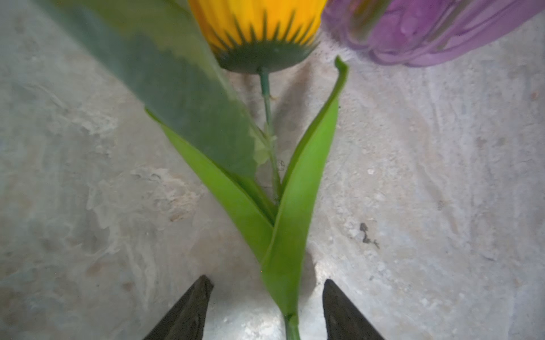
The range from the camera to the yellow flower @ <259, 26> is 6 cm.
Looking through the camera, the point at <398, 96> is about 11 cm away.
The z-distance from the camera to the point at <372, 299> is 11 cm.
The direct distance between the yellow flower @ <259, 26> and the point at <479, 13> works out to 8 cm.
